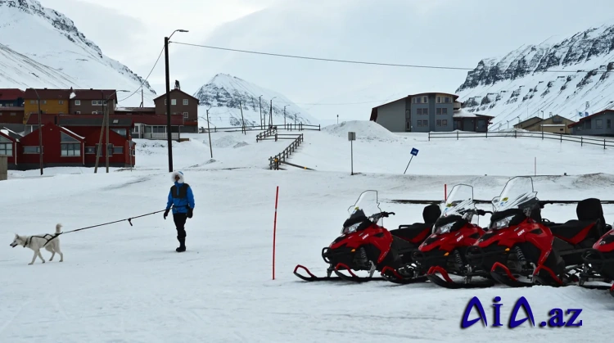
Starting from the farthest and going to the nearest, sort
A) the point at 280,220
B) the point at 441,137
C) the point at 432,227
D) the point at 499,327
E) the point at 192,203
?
the point at 441,137 → the point at 280,220 → the point at 192,203 → the point at 432,227 → the point at 499,327

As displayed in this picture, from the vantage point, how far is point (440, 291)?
8.22 metres

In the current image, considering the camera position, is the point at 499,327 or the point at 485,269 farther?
the point at 485,269

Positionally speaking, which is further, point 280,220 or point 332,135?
point 332,135

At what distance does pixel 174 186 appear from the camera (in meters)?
15.2

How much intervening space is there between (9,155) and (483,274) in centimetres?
6226

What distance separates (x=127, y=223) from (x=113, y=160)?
44124mm

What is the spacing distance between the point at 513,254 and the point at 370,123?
2695 inches

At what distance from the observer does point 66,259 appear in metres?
14.7

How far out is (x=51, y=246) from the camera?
14078 millimetres

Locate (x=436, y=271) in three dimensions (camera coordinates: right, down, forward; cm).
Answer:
(190, 146, 914)

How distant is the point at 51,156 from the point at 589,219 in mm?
63092

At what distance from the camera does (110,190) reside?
30.6 m

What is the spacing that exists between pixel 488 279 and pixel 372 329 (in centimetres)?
351

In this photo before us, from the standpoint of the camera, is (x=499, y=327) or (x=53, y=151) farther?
(x=53, y=151)

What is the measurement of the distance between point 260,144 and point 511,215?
178 ft

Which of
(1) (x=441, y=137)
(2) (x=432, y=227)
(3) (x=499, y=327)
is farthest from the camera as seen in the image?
(1) (x=441, y=137)

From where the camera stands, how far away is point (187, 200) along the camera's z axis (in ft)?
48.9

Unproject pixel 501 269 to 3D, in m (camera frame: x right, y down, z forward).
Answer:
(2.69, 1.36, 8.64)

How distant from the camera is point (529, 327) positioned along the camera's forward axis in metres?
6.36

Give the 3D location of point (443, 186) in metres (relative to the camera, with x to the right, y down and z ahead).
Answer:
(6.78, 0.73, 31.08)

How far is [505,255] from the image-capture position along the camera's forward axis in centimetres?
867

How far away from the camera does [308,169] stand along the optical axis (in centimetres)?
3966
